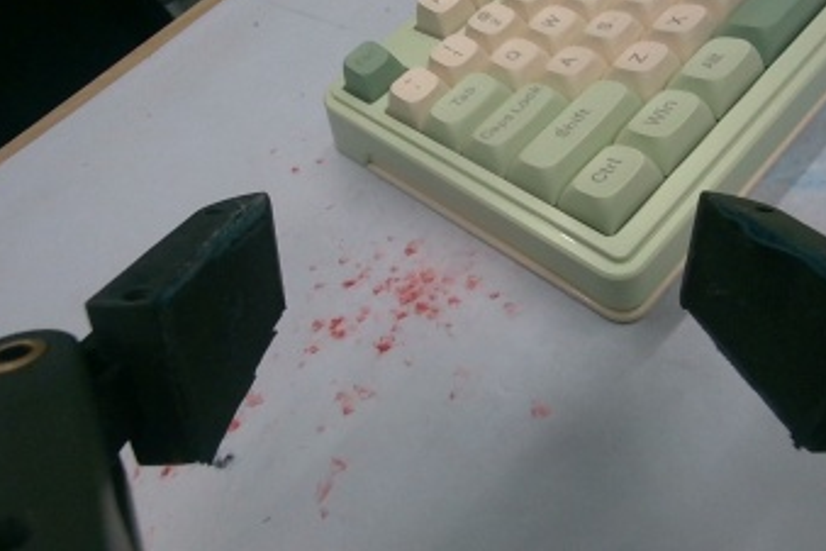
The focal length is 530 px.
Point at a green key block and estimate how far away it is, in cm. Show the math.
Position in the image: (374, 69)
Edge pixels: (350, 90), (389, 51)
Size in the image = √((389 − 350)² + (90 − 51)²) = 55 px
Actual size ≈ 2.0 cm
Depth = focal length × actual size ÷ size in the image = 530 × 2.0 ÷ 55 = 19.3 cm
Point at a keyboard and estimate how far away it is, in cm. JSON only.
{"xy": [578, 93], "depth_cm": 15.8}
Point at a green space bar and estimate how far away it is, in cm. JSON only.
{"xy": [768, 20], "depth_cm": 14.6}
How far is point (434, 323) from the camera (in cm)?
16.0
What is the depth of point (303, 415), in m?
0.156
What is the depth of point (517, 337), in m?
0.148
